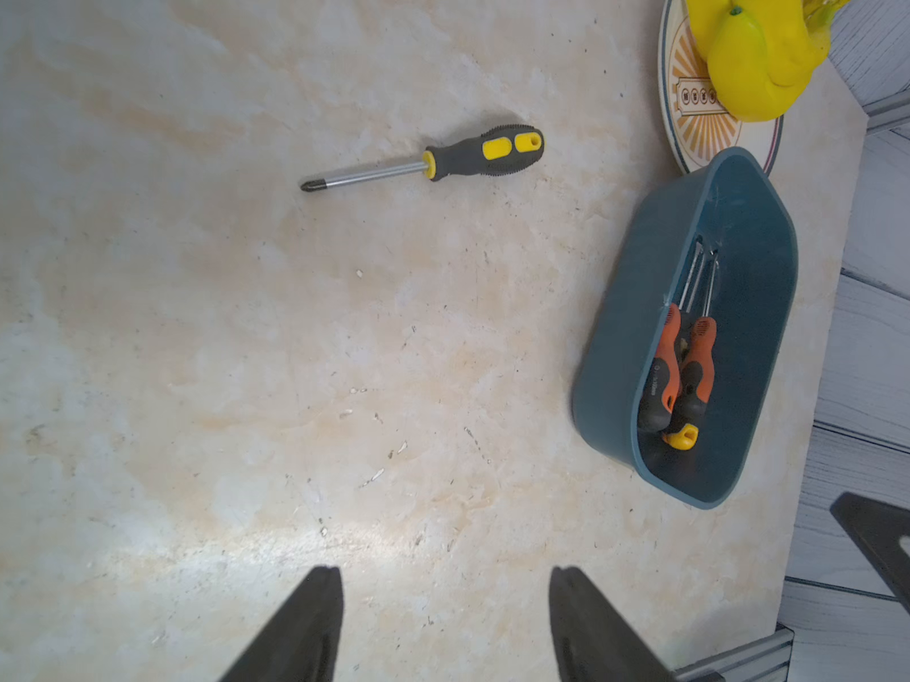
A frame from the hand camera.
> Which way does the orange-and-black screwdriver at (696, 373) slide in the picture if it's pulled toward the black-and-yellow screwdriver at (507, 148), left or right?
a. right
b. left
b
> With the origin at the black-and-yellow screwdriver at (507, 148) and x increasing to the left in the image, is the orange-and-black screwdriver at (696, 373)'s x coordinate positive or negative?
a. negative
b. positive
a
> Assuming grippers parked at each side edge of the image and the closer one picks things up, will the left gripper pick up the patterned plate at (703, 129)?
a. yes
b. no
b
